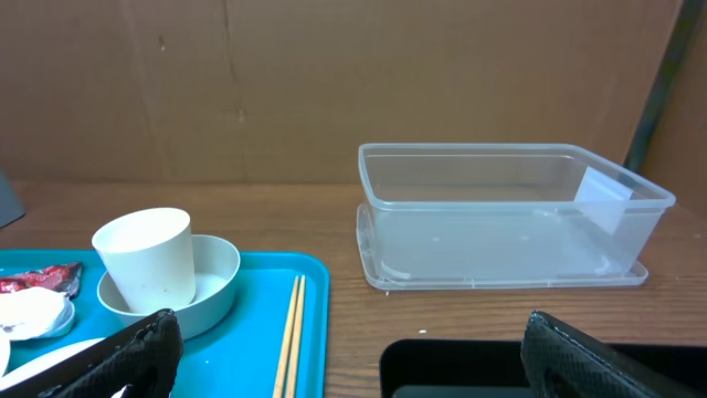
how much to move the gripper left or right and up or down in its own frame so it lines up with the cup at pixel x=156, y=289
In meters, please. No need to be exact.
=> Left: 0.17 metres / down: 0.13 metres.
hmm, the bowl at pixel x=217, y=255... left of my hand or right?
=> Left.
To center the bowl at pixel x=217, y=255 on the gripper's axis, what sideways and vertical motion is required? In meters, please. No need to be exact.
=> Left: 0.14 metres / down: 0.14 metres.
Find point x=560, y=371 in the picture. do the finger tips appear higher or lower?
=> Higher.
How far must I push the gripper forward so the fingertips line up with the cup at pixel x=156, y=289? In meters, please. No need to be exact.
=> Approx. 0.17 metres.
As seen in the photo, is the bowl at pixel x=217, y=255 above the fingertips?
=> Yes.
